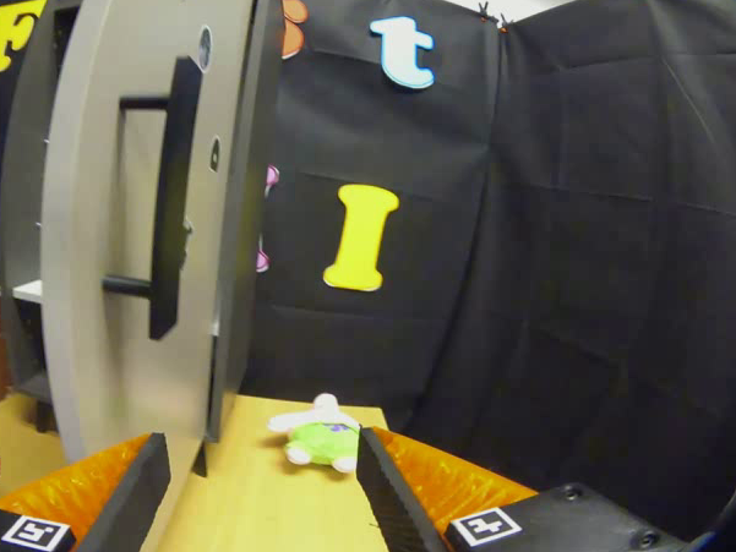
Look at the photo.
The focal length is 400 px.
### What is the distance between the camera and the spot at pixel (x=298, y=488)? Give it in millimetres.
~583 millimetres.

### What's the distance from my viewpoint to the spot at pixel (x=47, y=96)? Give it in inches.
~15.6 inches.

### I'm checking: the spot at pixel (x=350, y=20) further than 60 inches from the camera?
Nope.

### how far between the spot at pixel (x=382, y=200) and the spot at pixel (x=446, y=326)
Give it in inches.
~18.3 inches.

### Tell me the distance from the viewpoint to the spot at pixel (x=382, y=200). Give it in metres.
~0.994 metres.

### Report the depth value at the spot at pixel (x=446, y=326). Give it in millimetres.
~1157 millimetres.

